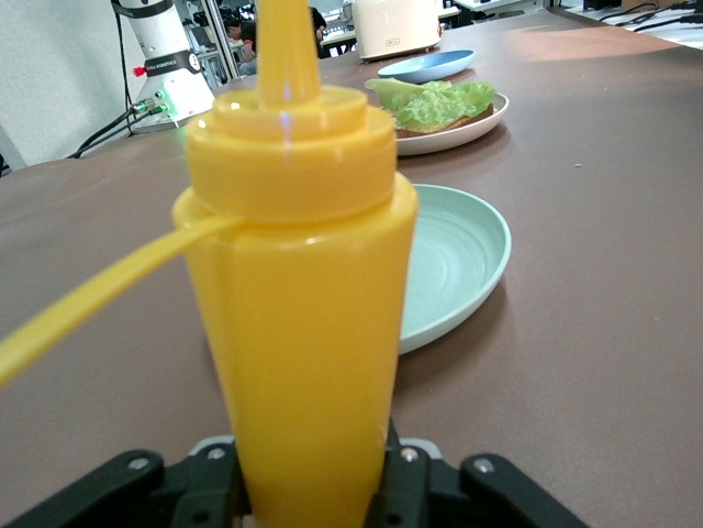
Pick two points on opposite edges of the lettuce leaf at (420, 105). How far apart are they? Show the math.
Actual size ≈ 13.5 cm
Edges: (383, 104), (487, 108)
Apparent size = √((487 − 383)² + (108 − 104)²) = 104 px
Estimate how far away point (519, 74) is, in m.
0.72
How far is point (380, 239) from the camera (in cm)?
8.0
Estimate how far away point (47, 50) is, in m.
1.07
